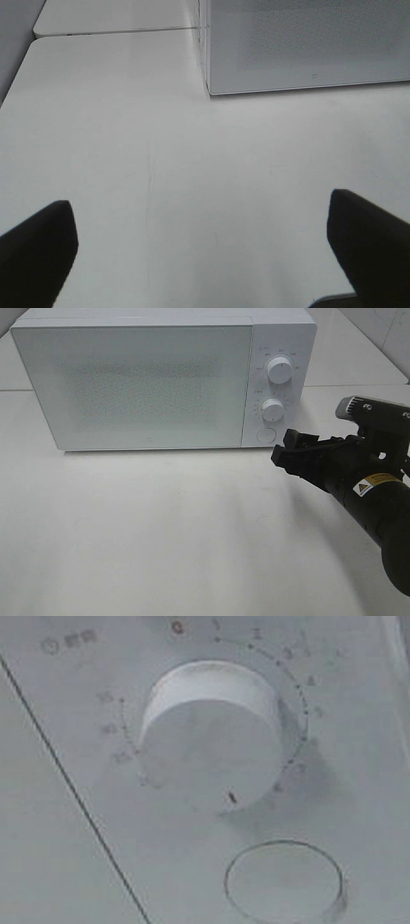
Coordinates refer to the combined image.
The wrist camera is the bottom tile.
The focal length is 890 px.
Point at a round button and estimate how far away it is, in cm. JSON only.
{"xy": [285, 883], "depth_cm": 27.6}
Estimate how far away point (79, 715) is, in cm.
24.1
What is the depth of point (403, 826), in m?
0.26
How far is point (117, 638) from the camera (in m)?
0.23
